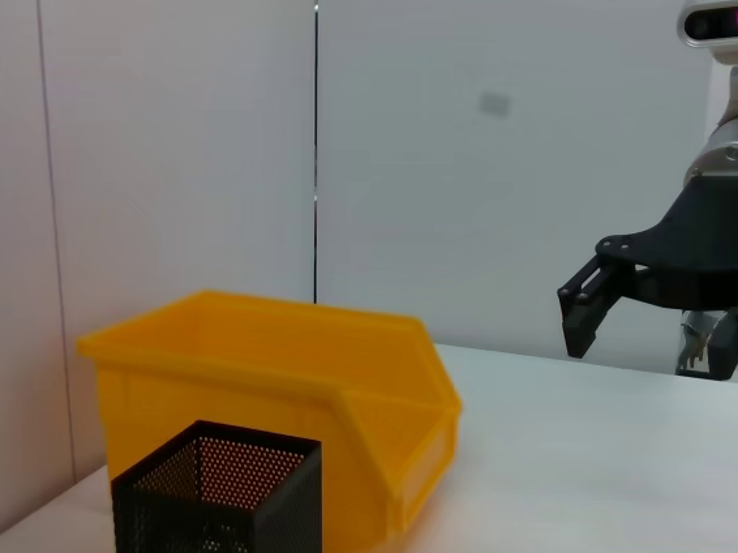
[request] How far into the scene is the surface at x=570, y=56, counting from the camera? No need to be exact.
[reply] 0.80m from the camera.
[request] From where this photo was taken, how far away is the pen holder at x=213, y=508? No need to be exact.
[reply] It's roughly 0.33m from the lens.
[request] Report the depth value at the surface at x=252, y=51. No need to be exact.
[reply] 0.75m, roughly.
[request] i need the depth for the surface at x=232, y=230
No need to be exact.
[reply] Its depth is about 0.75m.
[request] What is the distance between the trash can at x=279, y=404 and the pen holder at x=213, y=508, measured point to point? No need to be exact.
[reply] Roughly 0.13m.
